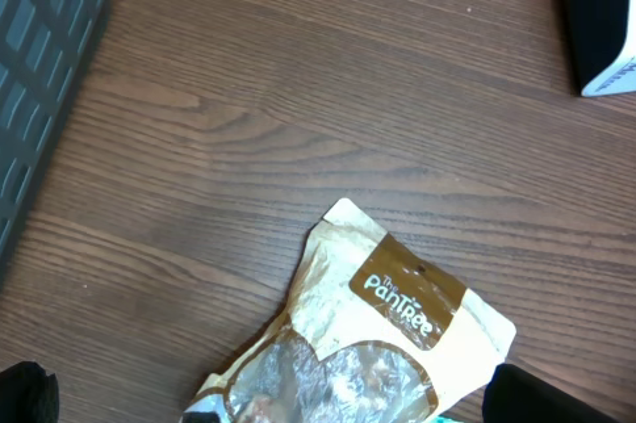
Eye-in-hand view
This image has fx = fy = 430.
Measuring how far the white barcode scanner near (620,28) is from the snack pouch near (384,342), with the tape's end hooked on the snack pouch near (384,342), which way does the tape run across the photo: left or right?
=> right
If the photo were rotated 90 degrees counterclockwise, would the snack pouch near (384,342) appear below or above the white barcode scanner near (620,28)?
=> below
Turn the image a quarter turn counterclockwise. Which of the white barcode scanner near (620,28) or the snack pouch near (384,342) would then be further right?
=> the snack pouch
